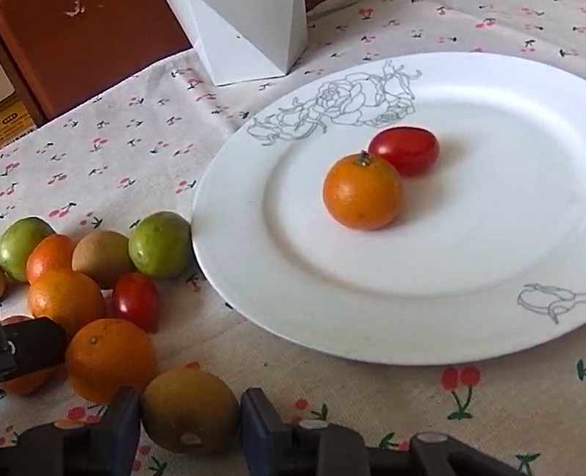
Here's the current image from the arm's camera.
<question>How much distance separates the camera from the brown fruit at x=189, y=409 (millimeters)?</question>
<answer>127 millimeters.</answer>
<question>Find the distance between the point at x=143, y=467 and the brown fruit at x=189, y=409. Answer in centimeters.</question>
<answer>5.0 centimeters.</answer>
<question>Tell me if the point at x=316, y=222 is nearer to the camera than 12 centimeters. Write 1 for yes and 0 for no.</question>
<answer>0</answer>
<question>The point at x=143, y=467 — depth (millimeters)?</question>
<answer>159 millimeters.</answer>
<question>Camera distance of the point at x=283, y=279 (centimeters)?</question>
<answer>19.5 centimeters.</answer>
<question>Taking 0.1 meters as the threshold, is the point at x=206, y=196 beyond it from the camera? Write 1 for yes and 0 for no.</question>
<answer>1</answer>
